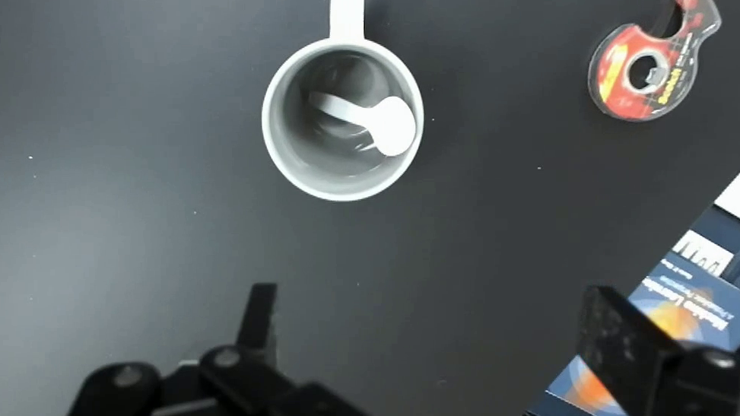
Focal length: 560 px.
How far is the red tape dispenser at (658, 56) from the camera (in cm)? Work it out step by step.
True span: about 6.2 cm
Endpoints: (631, 23), (688, 91)
Span in pixels = sqrt((688 - 631)^2 + (91 - 23)^2) = 89 px
Depth = focal length * true span / span in pixels = 560 * 6.2 / 89 = 39.0 cm
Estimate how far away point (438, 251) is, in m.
0.452
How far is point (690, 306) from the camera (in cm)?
70.5
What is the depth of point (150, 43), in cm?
40.7
